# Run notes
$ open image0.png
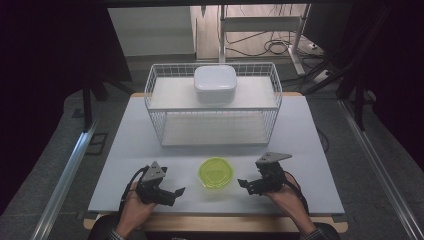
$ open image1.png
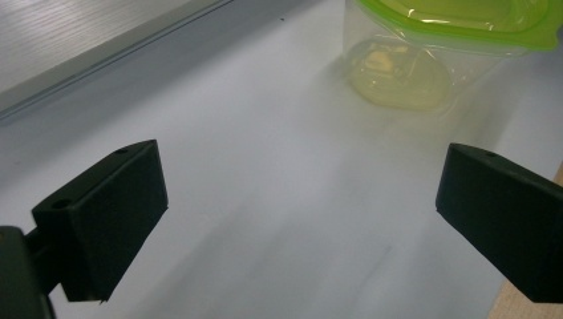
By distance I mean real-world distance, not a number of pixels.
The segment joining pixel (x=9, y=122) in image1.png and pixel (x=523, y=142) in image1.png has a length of two hundred ninety millimetres.
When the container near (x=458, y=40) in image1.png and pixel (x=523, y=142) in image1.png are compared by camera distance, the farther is pixel (x=523, y=142) in image1.png.
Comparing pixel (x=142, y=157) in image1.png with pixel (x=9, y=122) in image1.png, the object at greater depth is pixel (x=9, y=122) in image1.png.
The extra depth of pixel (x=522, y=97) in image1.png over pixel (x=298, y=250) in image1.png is sixty millimetres.
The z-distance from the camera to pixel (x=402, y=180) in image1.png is one hundred fifty millimetres.
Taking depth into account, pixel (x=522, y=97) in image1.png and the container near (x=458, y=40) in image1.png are one hundred nine millimetres apart.
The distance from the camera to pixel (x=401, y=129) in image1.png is one hundred sixty-eight millimetres.
